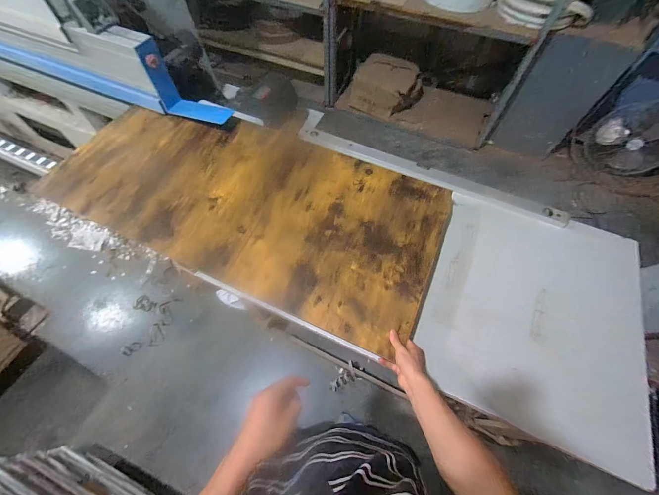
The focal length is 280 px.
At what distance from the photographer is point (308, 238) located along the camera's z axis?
828mm

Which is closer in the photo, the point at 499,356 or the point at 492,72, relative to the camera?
the point at 499,356

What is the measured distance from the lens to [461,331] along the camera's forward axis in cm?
85.0

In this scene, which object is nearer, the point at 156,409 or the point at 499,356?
the point at 499,356

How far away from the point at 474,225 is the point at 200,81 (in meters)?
1.19

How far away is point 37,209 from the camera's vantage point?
192.6 centimetres

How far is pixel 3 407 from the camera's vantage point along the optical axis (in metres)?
1.40

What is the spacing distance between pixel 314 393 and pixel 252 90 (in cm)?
152.7

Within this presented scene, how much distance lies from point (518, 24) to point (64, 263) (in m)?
2.88

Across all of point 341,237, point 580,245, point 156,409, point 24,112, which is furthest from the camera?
point 24,112

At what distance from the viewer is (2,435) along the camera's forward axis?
131.7 cm

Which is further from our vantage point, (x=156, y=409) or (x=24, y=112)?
(x=24, y=112)

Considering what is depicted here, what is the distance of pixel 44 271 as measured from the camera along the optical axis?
1.72 m

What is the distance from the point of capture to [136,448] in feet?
4.34

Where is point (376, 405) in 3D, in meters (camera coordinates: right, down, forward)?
(0.225, 0.762, 1.365)

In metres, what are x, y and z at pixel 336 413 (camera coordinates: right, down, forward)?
(0.034, 0.834, 1.427)

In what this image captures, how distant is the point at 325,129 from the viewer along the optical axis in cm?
231.7

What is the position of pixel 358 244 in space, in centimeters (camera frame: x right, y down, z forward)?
(8.5, -0.8, 82.2)

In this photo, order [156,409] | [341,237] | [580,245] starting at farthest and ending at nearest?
1. [156,409]
2. [580,245]
3. [341,237]

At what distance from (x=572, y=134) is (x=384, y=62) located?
1332 mm

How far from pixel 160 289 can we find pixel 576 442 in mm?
1932

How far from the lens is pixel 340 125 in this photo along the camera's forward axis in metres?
2.36

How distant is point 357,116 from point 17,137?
2.38 m
